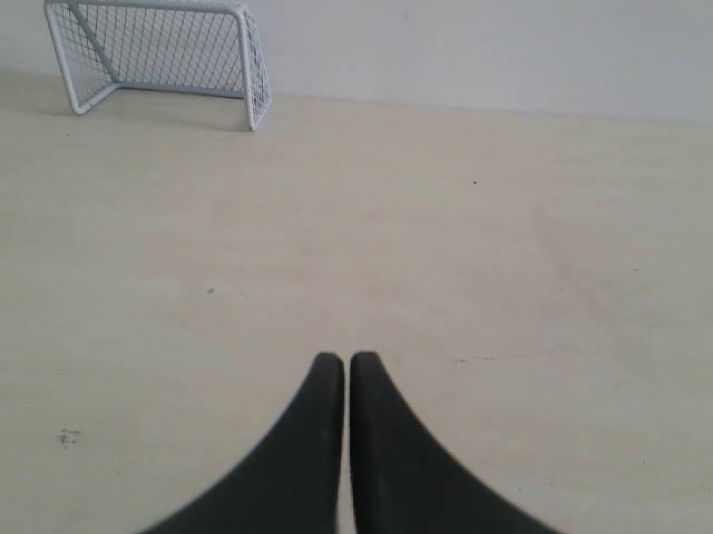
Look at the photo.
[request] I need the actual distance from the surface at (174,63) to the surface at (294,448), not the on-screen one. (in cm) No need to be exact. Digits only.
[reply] 64
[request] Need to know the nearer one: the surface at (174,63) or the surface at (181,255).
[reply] surface at (181,255)
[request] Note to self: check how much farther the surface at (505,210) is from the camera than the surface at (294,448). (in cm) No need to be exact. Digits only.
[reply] 40
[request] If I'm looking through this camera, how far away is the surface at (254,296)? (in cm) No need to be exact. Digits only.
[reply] 38
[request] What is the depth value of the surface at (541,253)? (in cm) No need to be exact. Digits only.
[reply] 43
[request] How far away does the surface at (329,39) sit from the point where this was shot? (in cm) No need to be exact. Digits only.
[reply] 62
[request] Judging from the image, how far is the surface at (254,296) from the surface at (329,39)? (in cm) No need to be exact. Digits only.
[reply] 36
